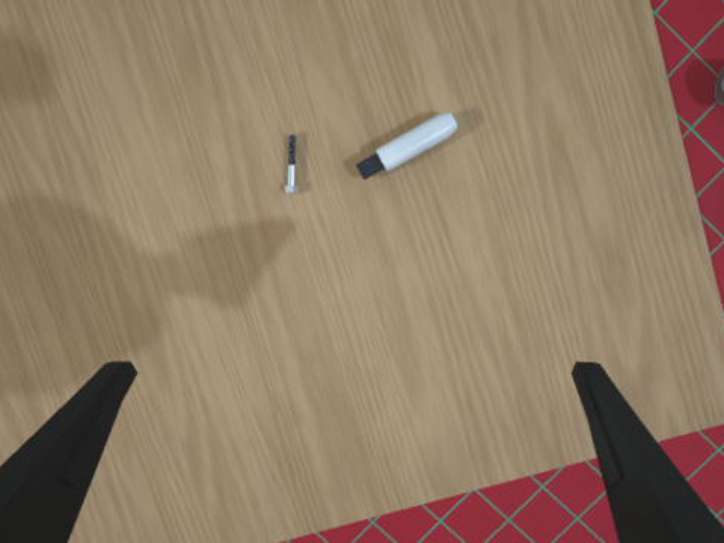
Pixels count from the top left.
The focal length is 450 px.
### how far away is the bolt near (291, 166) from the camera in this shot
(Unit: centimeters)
Around 22.9 cm.

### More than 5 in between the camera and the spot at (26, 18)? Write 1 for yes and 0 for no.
1

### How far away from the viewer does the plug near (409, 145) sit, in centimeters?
The depth is 21.3 cm.

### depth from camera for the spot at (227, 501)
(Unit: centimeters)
Close to 25.6 cm.

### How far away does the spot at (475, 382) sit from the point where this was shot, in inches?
Looks like 9.2 in.

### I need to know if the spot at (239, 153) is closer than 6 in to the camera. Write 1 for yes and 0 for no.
0

